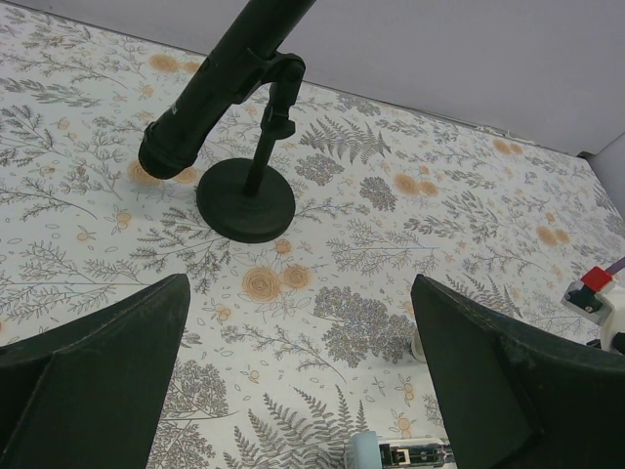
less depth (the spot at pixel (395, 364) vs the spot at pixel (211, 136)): spot at pixel (395, 364)
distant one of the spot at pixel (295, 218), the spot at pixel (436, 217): spot at pixel (436, 217)
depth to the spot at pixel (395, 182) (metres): 0.565
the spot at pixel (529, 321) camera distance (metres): 0.505
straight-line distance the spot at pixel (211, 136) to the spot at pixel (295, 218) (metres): 0.155
